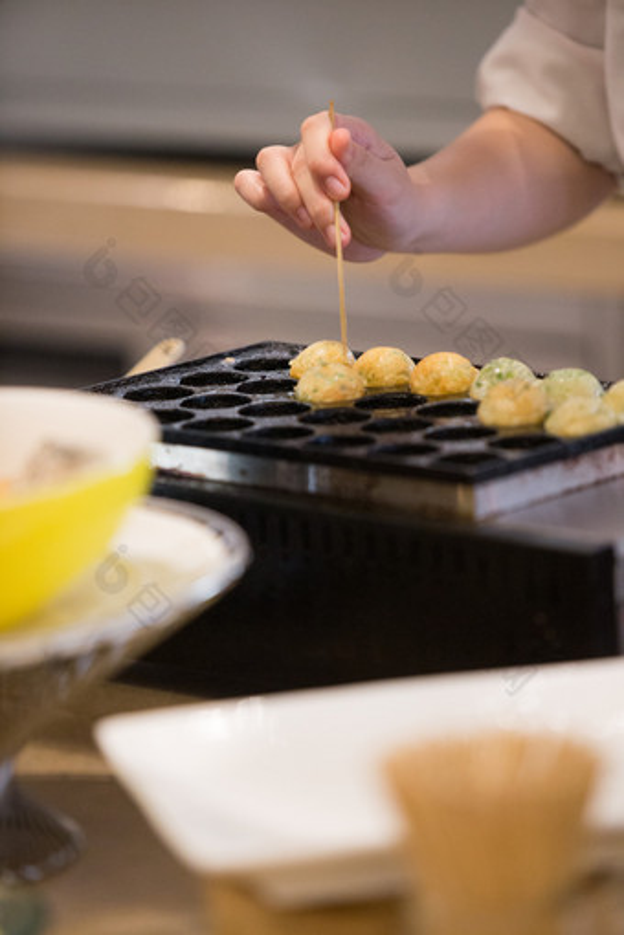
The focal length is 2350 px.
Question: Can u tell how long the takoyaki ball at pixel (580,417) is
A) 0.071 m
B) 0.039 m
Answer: B

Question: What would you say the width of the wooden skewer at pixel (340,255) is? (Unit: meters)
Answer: 0.003 m

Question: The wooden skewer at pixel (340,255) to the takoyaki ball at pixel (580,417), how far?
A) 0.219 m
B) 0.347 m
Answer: A

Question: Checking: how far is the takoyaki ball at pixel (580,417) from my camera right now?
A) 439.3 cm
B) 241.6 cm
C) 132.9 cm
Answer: C

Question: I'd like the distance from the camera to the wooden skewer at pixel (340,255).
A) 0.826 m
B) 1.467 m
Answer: B

